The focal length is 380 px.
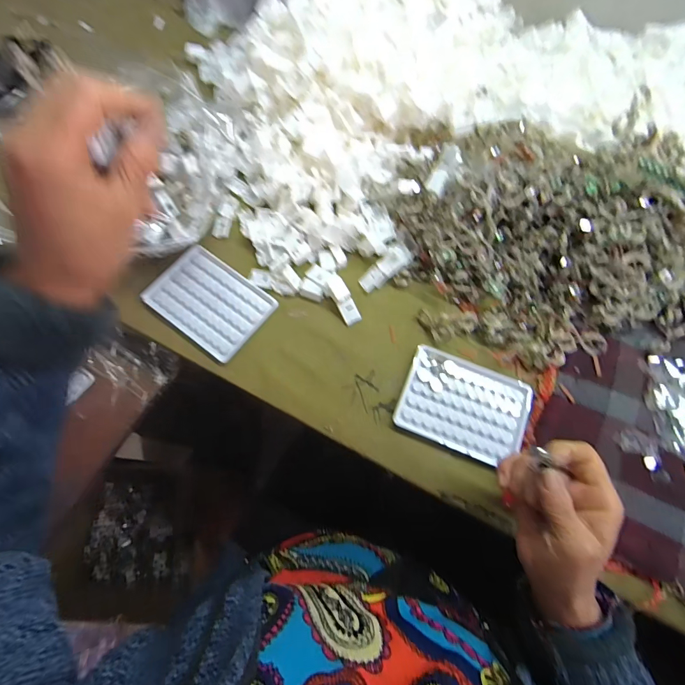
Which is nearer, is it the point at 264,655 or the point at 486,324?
the point at 264,655

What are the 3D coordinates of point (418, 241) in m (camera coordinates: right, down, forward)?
(0.093, -0.124, 0.462)

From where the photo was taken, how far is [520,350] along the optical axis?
422 millimetres

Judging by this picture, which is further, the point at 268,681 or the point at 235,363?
the point at 235,363

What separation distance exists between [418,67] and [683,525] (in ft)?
1.803

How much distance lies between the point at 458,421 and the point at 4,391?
372 millimetres

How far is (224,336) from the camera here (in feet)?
1.396

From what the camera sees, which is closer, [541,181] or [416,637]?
[416,637]

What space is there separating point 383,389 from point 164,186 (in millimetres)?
311

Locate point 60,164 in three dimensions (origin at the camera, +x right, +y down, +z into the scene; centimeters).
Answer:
(-14.1, -8.9, 18.9)

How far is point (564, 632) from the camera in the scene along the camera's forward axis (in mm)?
287

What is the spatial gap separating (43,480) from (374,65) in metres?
0.518

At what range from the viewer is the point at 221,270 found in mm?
455

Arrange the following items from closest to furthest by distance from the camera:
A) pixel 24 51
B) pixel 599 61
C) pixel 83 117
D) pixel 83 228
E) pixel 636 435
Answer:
pixel 83 117, pixel 83 228, pixel 636 435, pixel 599 61, pixel 24 51

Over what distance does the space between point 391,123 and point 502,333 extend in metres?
0.275

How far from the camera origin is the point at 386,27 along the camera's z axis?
43.5 cm

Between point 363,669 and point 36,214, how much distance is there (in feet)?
1.154

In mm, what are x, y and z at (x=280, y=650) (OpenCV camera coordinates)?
(-44, 219, 269)

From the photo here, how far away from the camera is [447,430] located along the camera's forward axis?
396 millimetres

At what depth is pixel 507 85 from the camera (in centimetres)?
45.0

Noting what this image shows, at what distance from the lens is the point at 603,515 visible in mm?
275

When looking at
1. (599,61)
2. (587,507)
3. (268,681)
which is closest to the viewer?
(268,681)

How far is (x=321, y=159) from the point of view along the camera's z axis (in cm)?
43.9
